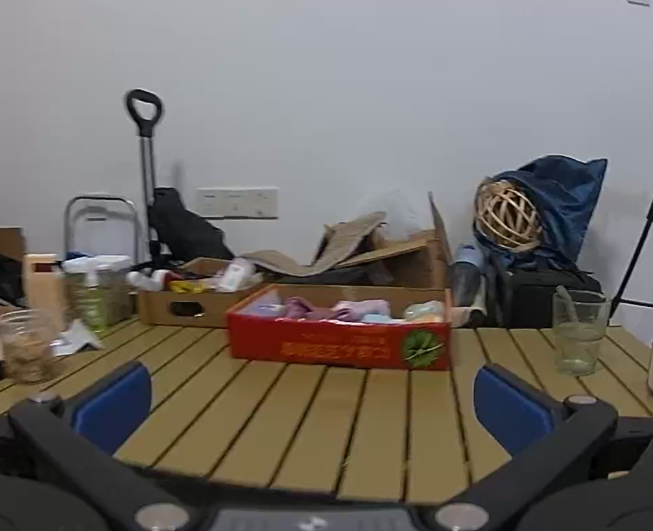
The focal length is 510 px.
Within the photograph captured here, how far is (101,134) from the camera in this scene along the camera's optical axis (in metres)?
1.55

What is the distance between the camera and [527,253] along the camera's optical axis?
1227 millimetres

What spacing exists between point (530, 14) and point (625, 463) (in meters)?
1.56

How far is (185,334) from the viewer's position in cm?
88.9

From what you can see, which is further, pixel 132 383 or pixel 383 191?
pixel 383 191

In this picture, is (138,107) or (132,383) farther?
(138,107)

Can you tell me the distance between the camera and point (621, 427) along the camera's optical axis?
0.268 ft

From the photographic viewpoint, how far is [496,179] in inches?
51.56

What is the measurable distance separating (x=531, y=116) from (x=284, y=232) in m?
0.81

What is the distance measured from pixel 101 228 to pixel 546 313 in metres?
1.37

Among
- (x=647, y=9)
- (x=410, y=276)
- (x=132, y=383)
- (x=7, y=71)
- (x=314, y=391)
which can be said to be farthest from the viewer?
(x=7, y=71)

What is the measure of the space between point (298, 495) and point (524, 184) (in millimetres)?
1066

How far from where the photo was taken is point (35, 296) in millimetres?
853

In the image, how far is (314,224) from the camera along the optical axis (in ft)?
4.92

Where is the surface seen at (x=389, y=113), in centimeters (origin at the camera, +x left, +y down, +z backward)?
(-18.3, -43.3, -141.6)

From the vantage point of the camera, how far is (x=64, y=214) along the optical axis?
159.4 cm

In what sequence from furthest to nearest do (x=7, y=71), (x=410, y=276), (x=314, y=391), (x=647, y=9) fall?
(x=7, y=71), (x=647, y=9), (x=410, y=276), (x=314, y=391)

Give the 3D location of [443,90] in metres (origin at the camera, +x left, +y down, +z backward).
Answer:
(-0.338, -0.499, -1.382)

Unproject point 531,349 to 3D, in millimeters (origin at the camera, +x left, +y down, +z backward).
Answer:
(-325, 135, -760)

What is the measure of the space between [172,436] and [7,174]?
1.59 metres

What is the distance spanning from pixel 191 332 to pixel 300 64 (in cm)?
90.5

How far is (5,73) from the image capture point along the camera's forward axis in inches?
61.34

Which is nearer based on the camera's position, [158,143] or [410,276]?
[410,276]
